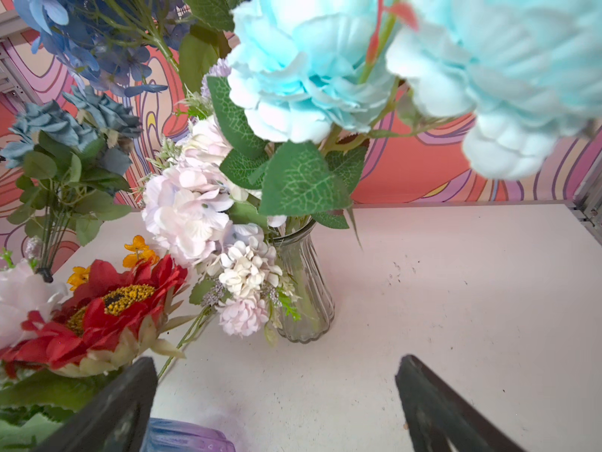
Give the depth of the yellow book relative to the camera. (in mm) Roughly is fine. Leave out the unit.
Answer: no yellow book in this image
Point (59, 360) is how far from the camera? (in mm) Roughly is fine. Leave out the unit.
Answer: 105
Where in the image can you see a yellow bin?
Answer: can't see any yellow bin
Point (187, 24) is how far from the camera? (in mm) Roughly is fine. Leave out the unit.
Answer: 228
